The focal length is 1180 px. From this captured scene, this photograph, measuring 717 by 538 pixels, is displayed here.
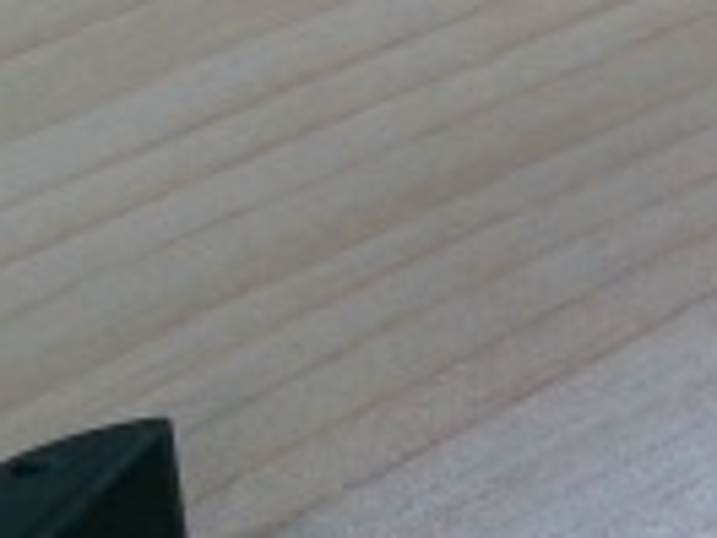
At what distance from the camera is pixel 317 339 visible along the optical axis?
155 millimetres

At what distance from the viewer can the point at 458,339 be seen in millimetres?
151

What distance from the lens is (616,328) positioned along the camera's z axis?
14.8 centimetres

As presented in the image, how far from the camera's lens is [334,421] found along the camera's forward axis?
0.149m

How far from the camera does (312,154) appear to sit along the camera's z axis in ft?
0.564

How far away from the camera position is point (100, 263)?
16.8cm

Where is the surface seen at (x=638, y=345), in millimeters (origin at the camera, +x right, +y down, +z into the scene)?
(35, 9, 146)

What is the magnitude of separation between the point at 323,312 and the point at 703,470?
53mm

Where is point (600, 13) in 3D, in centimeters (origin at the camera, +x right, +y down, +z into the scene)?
(3.6, -3.8, 17.7)

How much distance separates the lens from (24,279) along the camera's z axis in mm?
169

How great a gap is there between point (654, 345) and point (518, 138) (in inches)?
1.49

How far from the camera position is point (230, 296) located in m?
0.161

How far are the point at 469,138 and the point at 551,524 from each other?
59mm

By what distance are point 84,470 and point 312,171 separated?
86 millimetres

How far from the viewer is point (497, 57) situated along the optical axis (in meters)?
0.176

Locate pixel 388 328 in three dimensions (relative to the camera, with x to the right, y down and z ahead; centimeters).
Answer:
(0.4, 0.8, 15.4)

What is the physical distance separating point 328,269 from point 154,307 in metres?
0.023

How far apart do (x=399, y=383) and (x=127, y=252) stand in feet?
0.141
